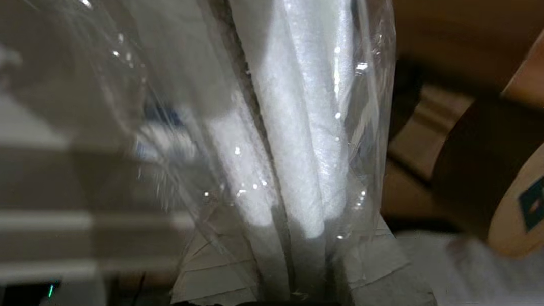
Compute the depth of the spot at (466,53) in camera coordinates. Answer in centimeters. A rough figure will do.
20
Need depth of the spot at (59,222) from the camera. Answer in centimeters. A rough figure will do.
38
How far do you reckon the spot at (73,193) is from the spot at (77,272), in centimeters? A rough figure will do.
13
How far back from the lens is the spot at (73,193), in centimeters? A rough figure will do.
42
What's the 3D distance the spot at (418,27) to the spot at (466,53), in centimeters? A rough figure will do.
5
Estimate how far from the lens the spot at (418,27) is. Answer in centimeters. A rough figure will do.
23
